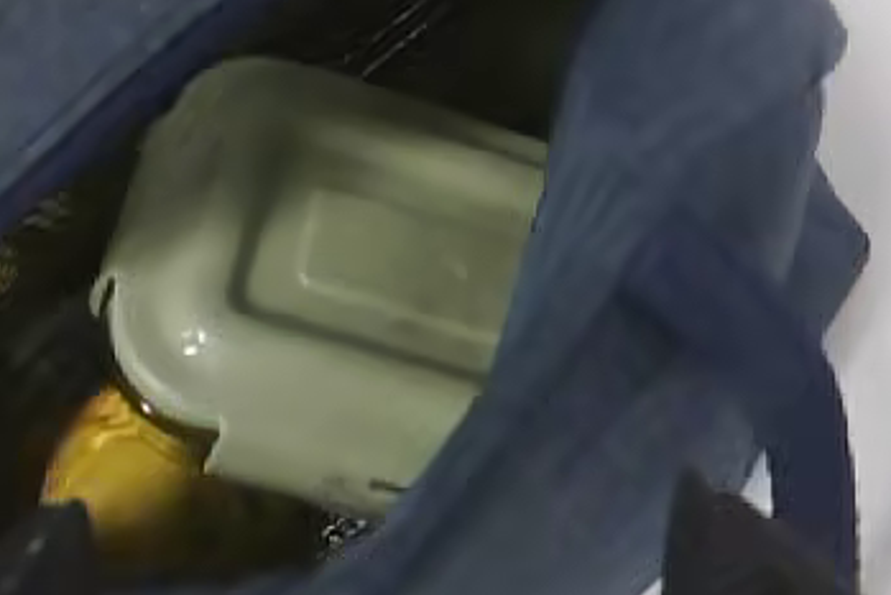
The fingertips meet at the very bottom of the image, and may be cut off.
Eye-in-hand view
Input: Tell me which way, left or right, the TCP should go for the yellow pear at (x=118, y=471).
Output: Left, as far as I can tell.
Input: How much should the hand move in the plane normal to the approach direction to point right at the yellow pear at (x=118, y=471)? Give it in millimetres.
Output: It's 52 mm to the left and 65 mm down.
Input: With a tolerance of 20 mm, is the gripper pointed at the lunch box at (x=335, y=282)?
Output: No
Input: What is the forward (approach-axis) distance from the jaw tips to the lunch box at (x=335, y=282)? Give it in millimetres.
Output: 150 mm in the pointing direction.
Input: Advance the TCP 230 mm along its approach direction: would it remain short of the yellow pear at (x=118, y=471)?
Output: No
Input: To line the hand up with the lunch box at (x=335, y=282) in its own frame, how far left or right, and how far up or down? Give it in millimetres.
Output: The sideways and vertical offset from the gripper's axis to the lunch box at (x=335, y=282) is 7 mm to the left and 34 mm down.
